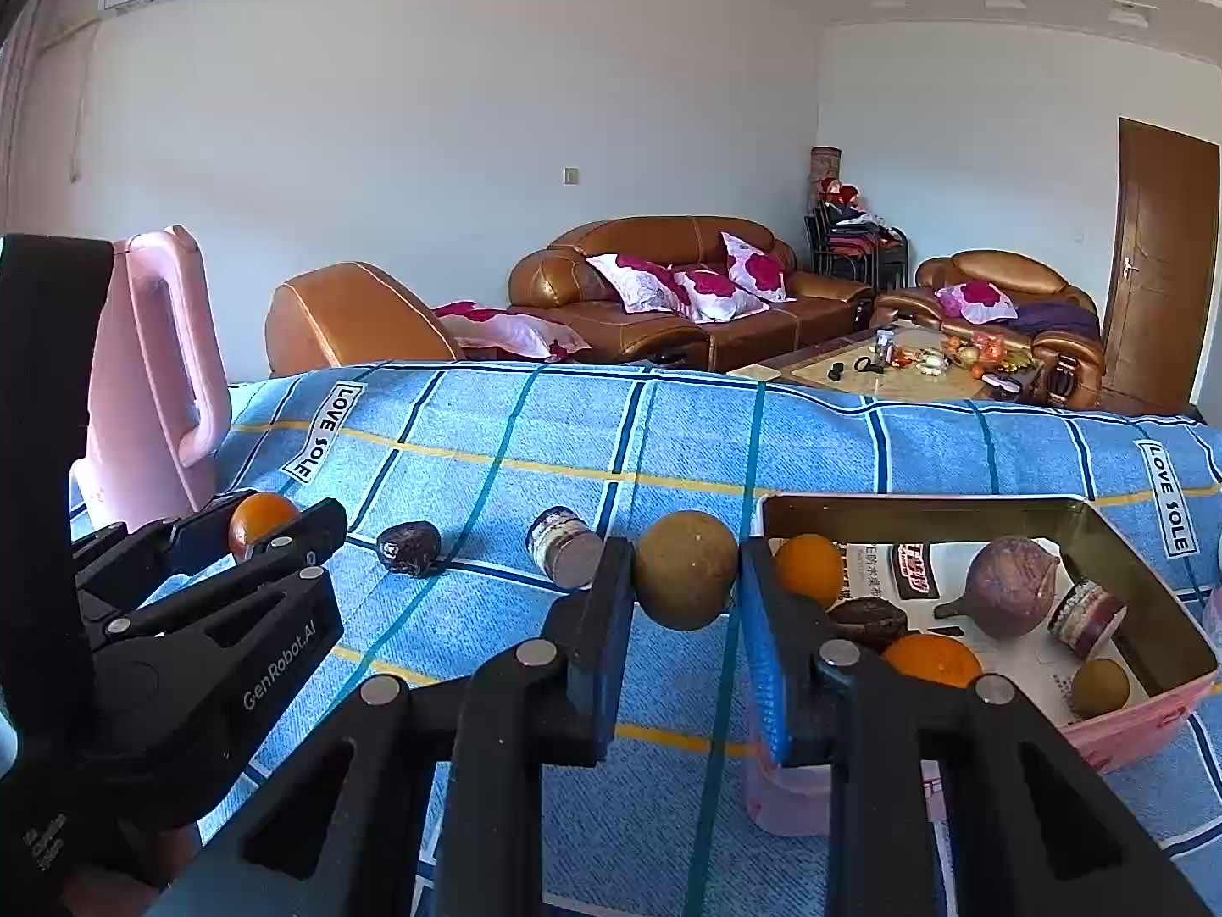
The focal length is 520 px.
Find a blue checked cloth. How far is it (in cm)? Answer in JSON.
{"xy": [653, 841], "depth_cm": 12.6}
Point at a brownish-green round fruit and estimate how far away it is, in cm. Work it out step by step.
Location: (685, 554)
Edges: (685, 511), (685, 630)
Apparent size = 630 - 511 = 119 px
Physical size ≈ 2.7 cm
Distance from the camera = focal length · physical size / apparent size = 520 · 2.7 / 119 = 11.8 cm
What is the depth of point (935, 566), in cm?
24.9
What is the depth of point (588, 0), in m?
2.151
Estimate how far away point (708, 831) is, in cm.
13.1
